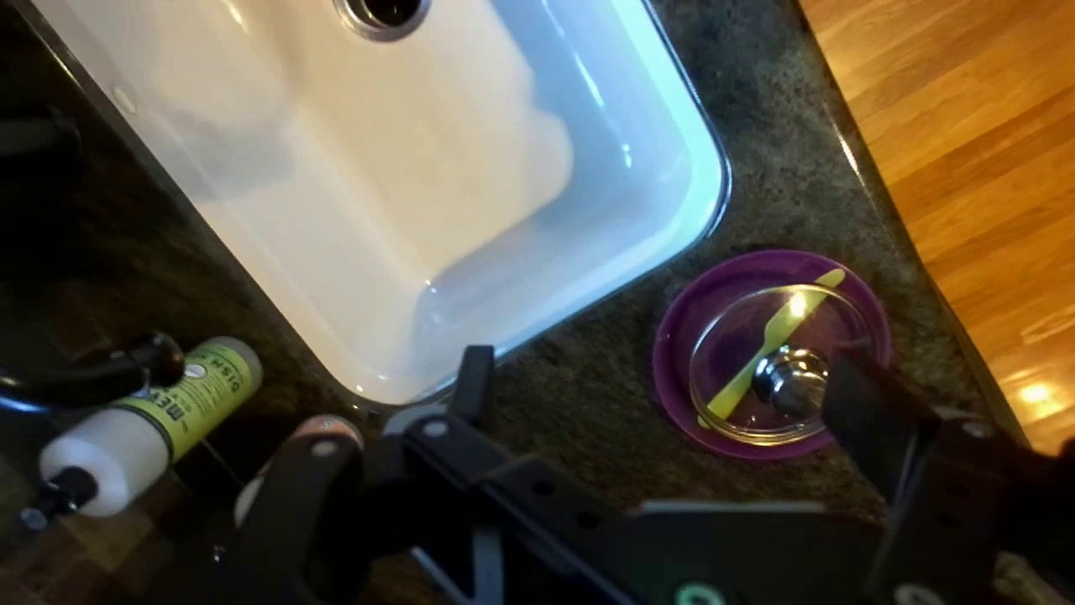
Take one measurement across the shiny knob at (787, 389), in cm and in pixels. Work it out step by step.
Physical size ≈ 5.3 cm
Edges: (782, 415), (795, 349)
Size in the image = √((795 − 782)² + (415 − 349)²) = 67 px
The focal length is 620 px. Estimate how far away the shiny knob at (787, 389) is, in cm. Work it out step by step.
Distance from the camera = focal length × physical size ÷ size in the image = 620 × 5.3 ÷ 67 = 49.0 cm
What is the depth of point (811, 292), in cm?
48.2
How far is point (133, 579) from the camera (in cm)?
49.2
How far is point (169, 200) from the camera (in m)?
0.54
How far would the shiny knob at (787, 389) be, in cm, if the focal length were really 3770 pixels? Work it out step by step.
Distance from the camera = focal length × physical size ÷ size in the image = 3770 × 5.3 ÷ 67 = 298.2 cm
